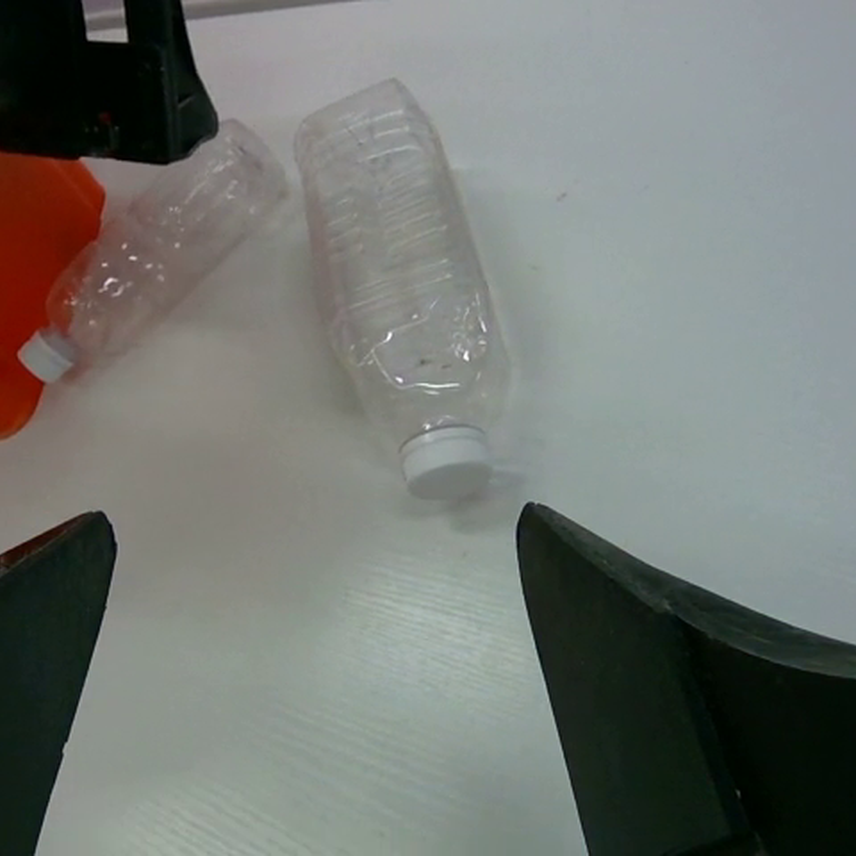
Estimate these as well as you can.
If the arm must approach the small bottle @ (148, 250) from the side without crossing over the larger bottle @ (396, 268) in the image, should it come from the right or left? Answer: left
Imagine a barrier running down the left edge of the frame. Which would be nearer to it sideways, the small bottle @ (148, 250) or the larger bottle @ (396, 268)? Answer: the small bottle
